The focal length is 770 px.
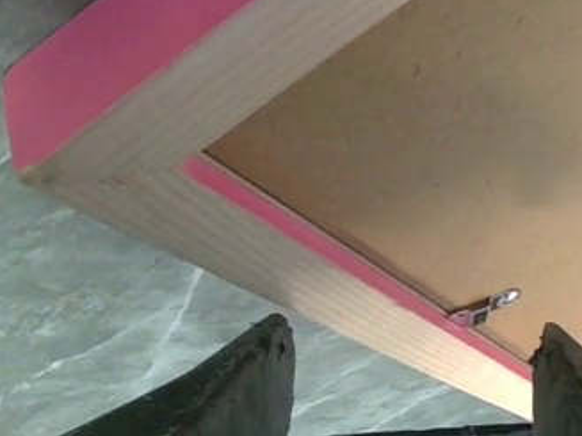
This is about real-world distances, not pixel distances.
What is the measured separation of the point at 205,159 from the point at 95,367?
0.271ft

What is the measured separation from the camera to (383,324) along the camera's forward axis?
0.171 metres

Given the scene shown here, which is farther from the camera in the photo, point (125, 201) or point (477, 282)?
point (477, 282)

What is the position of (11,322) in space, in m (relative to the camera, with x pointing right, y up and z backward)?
(-0.053, -0.020, -0.161)

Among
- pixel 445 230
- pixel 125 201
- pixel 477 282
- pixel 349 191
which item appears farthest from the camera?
pixel 477 282

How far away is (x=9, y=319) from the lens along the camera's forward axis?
0.526 ft

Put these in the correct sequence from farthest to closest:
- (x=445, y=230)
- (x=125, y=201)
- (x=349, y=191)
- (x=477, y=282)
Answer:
(x=477, y=282)
(x=445, y=230)
(x=349, y=191)
(x=125, y=201)

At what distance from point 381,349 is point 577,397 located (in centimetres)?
8.8

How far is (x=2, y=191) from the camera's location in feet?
0.432

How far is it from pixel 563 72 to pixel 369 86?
0.126 feet

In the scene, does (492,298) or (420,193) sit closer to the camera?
(420,193)

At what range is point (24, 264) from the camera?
148 millimetres

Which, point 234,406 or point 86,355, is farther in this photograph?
point 86,355

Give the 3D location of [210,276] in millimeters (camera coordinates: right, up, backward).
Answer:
(-16, -12, -169)

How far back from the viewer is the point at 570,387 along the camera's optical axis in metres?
0.099

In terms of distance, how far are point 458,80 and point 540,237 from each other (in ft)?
0.218

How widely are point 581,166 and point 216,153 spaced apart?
82mm

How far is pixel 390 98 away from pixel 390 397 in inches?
6.29

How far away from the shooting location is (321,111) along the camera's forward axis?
0.405ft

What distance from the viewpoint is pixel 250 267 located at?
137 mm

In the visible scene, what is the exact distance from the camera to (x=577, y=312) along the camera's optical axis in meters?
0.221

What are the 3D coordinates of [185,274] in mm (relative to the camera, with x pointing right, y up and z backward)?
(-21, -12, -166)

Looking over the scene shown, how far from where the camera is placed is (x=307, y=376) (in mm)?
226
